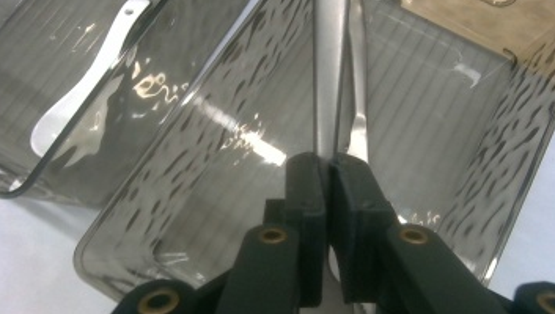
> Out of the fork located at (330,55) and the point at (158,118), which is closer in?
The fork located at (330,55) is closer.
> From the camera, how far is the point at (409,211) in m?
Approximately 0.219 m.
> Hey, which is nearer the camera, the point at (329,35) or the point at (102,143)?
The point at (329,35) is closest.
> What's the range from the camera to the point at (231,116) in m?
The point at (231,116) sits about 0.217 m away.
